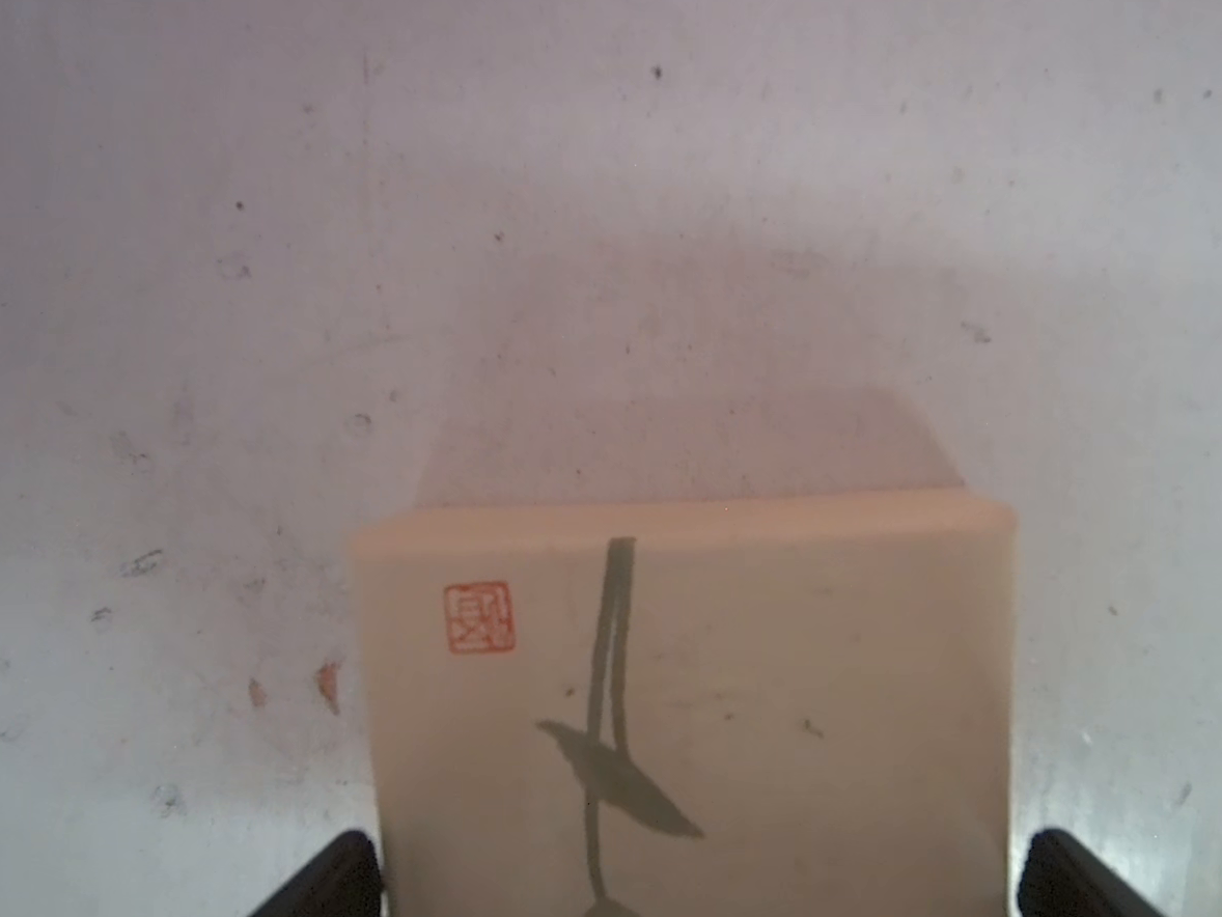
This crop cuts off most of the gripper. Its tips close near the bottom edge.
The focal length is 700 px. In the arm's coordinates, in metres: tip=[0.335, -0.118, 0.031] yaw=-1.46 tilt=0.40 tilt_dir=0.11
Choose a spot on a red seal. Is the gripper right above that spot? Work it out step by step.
Red seal: pixel (480, 619)
Going straight down, the gripper lands at: (698, 876)
Offset right in the picture ≈ -0.027 m
Offset up in the picture ≈ 0.035 m
Picture right, in the arm's axes = (cos(yaw), sin(yaw)) = (cos(-1.46), sin(-1.46)) = (0.111, -0.994)
Picture up, in the arm's axes = (-sin(yaw), cos(yaw)) = (0.994, 0.111)
Move = offset right × picture right + offset up × picture up = -0.027 × (0.111, -0.994) + 0.035 × (0.994, 0.111) = (0.032, 0.031) m
New position = tip + move = (0.335, -0.118) + (0.032, 0.031) = (0.367, -0.087) m
Distance to move = √(0.032² + 0.031²) = 0.045 m
Lined up (within 0.02 m)? 0.045 ≥ 0.02, so no
